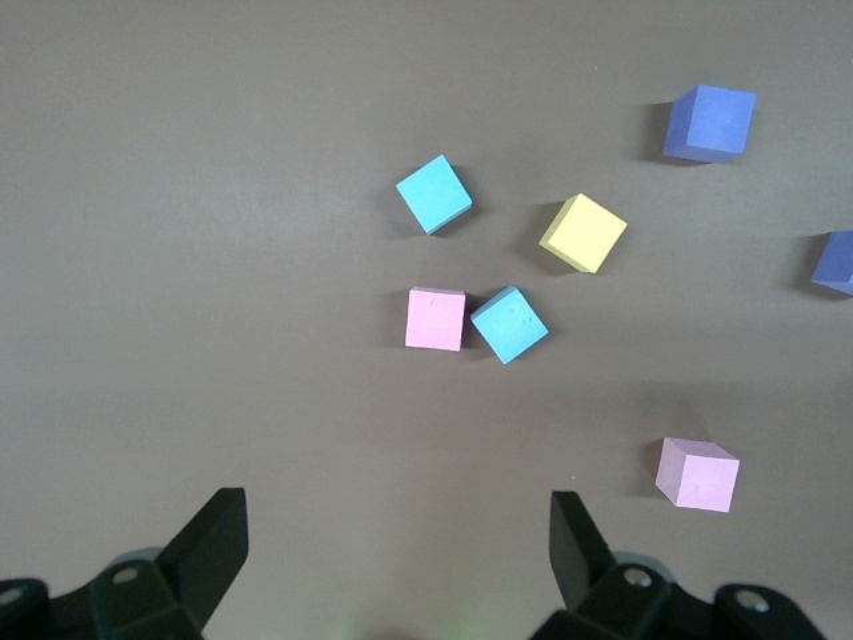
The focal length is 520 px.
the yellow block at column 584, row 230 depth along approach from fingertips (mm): 390
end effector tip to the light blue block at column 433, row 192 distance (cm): 43
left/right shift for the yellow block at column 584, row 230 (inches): 7 right
